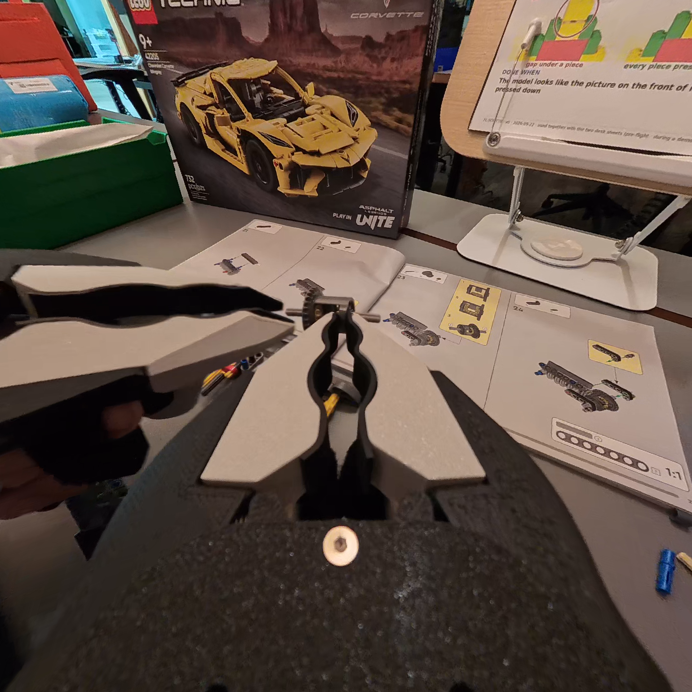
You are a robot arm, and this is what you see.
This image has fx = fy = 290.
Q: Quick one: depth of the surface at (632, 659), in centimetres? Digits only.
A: 4
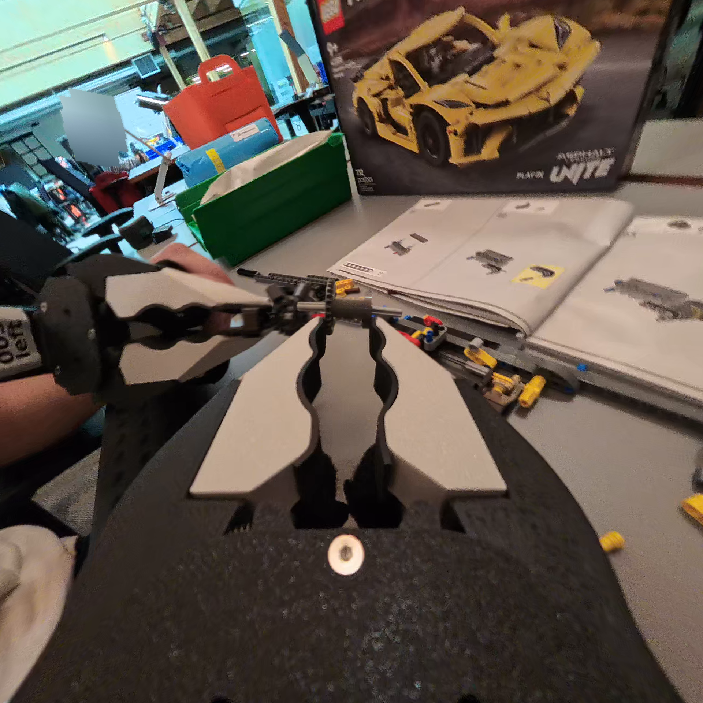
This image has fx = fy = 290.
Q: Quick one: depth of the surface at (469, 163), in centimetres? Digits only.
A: 40
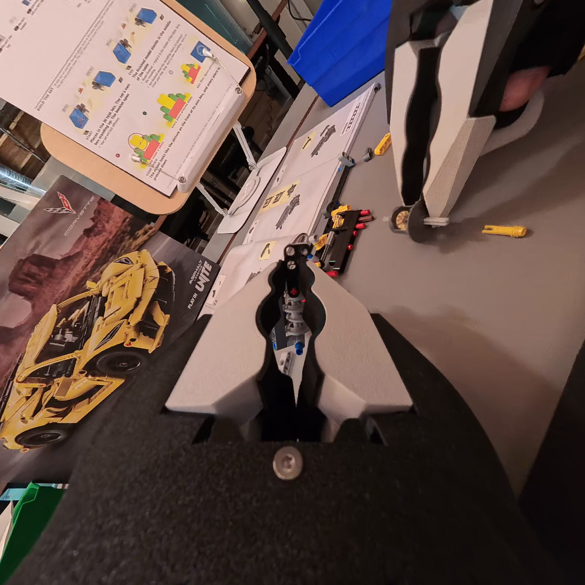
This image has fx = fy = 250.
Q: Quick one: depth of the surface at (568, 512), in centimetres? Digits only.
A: 8
